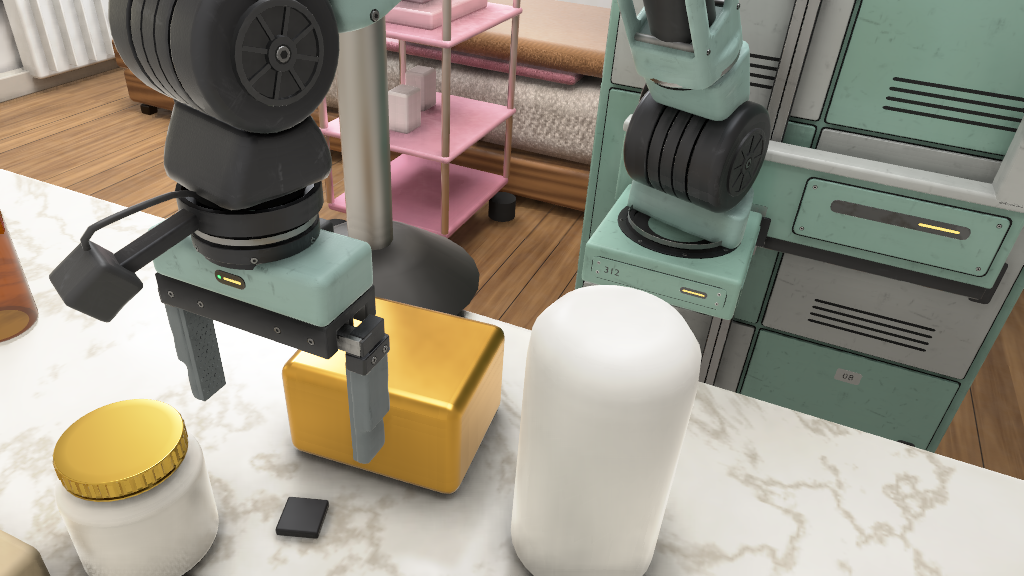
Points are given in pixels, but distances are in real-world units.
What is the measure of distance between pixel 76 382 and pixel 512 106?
2161 mm

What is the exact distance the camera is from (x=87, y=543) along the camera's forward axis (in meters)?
0.488

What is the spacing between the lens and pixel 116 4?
304 mm

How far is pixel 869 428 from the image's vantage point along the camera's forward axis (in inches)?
40.60

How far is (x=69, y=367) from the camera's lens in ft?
2.348

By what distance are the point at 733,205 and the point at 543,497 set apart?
41.9 centimetres

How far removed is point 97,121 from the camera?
3547 mm

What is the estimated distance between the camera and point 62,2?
3748 mm

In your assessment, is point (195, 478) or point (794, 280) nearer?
point (195, 478)

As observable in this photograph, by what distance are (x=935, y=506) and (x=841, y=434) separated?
0.099 m

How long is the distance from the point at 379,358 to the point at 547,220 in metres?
2.602

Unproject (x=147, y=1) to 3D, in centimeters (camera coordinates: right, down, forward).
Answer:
(-14.8, -11.6, 29.1)

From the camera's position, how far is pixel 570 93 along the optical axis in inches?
108.19

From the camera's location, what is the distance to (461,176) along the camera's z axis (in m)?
2.819

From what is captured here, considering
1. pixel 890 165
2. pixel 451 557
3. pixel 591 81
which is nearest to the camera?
pixel 451 557

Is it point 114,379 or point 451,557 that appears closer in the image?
point 451,557

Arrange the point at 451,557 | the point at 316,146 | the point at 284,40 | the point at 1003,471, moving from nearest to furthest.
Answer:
the point at 284,40
the point at 316,146
the point at 451,557
the point at 1003,471

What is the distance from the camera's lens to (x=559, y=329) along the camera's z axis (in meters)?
0.454

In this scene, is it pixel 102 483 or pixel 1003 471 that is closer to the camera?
pixel 102 483

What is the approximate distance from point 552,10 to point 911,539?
2.929 metres

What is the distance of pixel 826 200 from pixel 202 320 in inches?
27.28

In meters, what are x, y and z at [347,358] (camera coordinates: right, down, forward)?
(-0.086, 0.037, 0.375)

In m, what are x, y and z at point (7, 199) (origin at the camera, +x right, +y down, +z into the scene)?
(-0.698, -0.123, 0.994)
